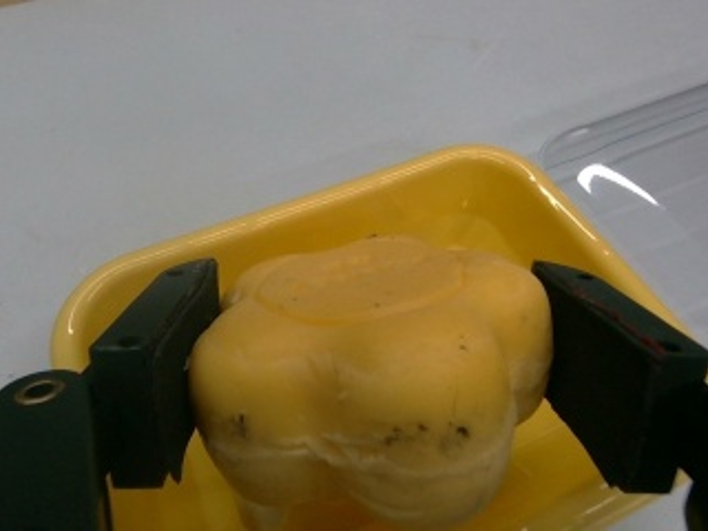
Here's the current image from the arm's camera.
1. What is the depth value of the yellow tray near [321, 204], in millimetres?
123 millimetres
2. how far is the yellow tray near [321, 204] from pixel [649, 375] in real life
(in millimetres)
79 millimetres
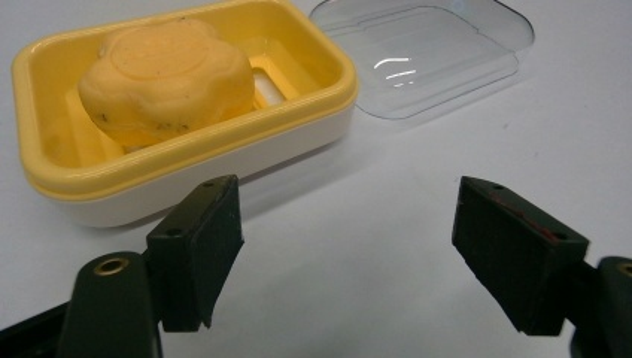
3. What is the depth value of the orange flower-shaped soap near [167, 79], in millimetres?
115 millimetres
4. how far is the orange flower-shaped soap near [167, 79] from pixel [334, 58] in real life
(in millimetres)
71 millimetres
